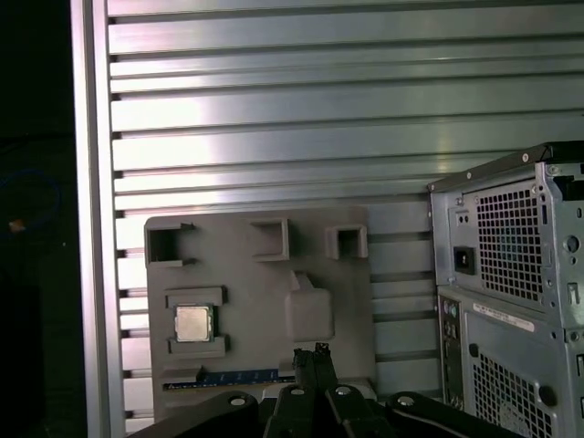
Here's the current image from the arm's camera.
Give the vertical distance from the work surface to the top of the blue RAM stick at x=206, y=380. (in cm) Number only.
3
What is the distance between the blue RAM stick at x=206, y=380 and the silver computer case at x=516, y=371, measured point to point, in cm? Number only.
25
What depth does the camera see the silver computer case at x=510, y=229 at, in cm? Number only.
26
